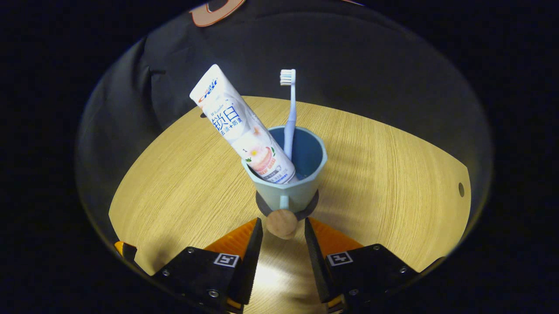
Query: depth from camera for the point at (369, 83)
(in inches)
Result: About 9.2 in.
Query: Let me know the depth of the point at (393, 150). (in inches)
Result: About 9.3 in.
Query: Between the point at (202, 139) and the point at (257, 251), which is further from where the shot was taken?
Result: The point at (202, 139).
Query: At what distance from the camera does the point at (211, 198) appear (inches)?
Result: About 7.9 in.
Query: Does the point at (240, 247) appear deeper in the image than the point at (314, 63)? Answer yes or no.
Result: No.
